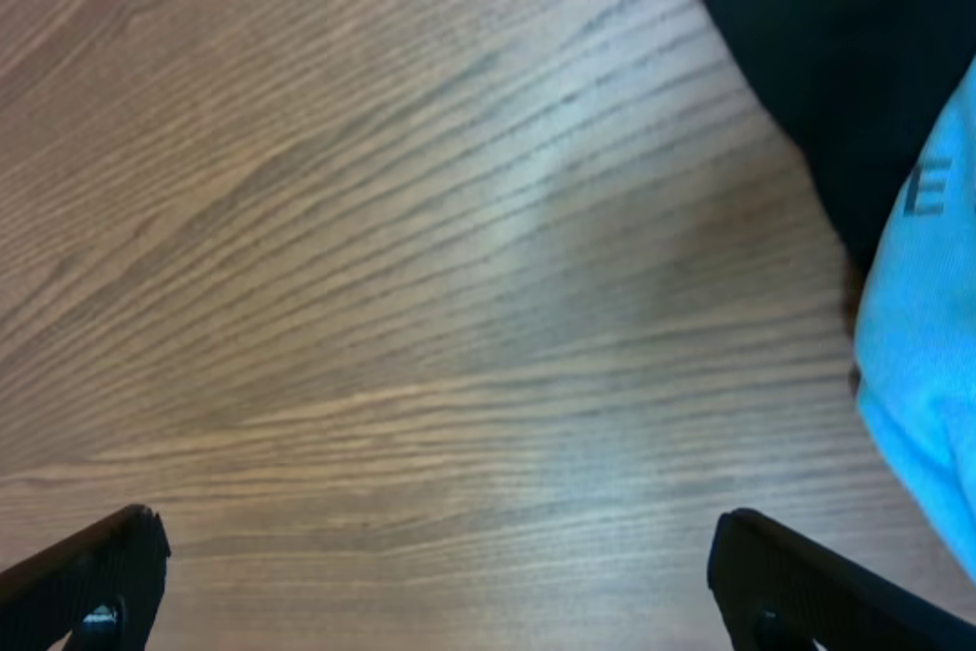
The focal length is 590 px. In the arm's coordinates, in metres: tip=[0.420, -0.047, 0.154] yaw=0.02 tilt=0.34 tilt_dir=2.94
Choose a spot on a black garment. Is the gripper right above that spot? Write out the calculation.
Black garment: pixel (854, 64)
Going straight down, the gripper lands at: (567, 278)
Offset right in the image ≈ 0.079 m
Offset up in the image ≈ 0.077 m
Image right, in the arm's axes = (cos(yaw), sin(yaw)) = (cos(0.02), sin(0.02)) = (1.000, 0.020)
Image up, in the arm's axes = (-sin(yaw), cos(yaw)) = (-0.020, 1.000)
Move = offset right × image right + offset up × image up = 0.079 × (1.000, 0.020) + 0.077 × (-0.020, 1.000) = (0.077, 0.079) m
Goal = tip + move = (0.420, -0.047) + (0.077, 0.079) = (0.497, 0.032) m
Distance to move = √(0.077² + 0.079²) = 0.110 m
Lined up (within 0.02 m)? 0.110 ≥ 0.02, so no
